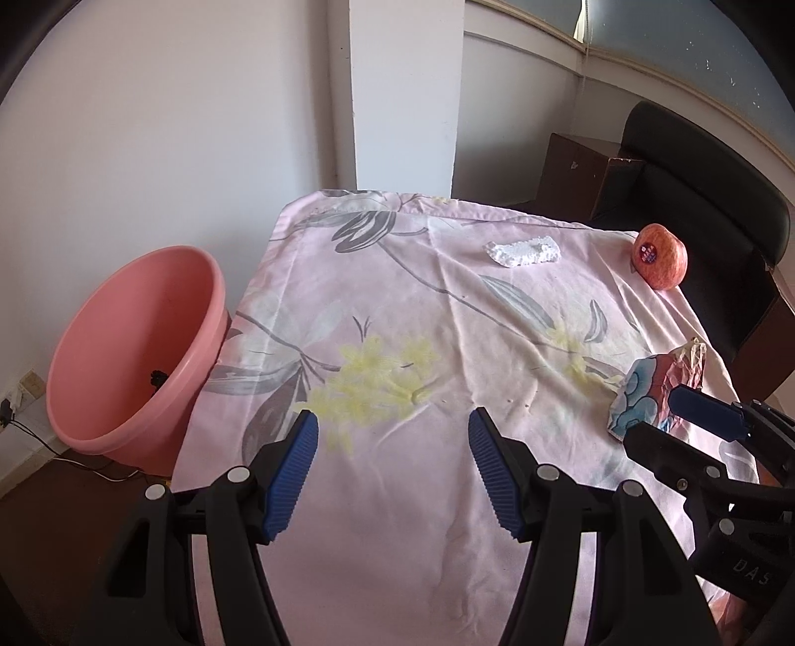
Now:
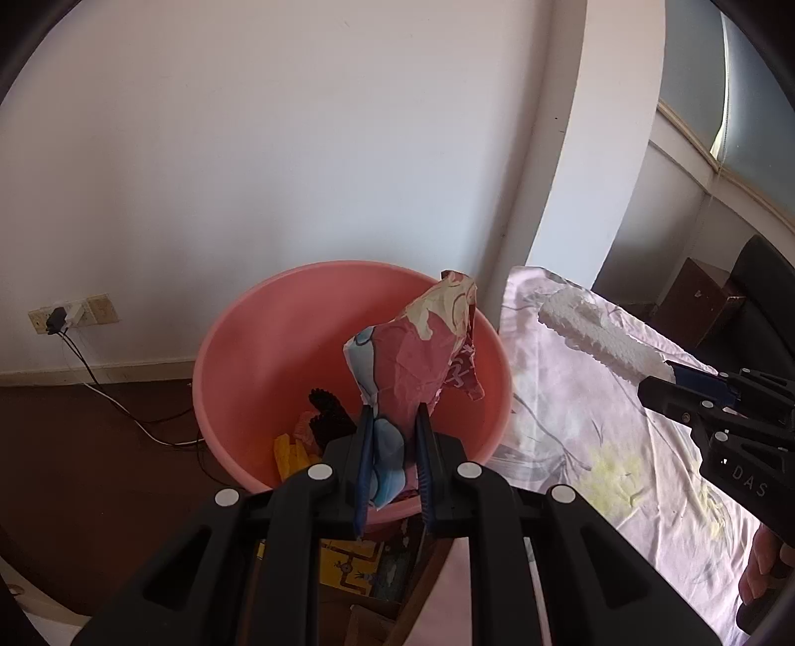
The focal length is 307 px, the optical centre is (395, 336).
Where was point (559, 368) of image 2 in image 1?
[318, 276]
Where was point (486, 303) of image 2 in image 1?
hidden
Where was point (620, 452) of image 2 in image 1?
[396, 342]
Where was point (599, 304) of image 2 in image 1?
[390, 198]
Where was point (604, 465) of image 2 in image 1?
[363, 361]
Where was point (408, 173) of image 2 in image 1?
[219, 157]
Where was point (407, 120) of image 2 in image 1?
[202, 113]
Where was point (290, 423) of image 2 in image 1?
hidden
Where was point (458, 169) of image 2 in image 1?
[264, 134]
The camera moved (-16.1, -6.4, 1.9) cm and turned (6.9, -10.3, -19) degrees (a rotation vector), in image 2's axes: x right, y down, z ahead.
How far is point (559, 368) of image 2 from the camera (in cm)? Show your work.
Match in image 1: (318, 276)
Lens distortion: too large to triangulate
Depth by eye ≈ 25.9 cm
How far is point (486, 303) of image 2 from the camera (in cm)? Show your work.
Match in image 1: hidden, so can't triangulate
Depth by eye ≈ 80.2 cm
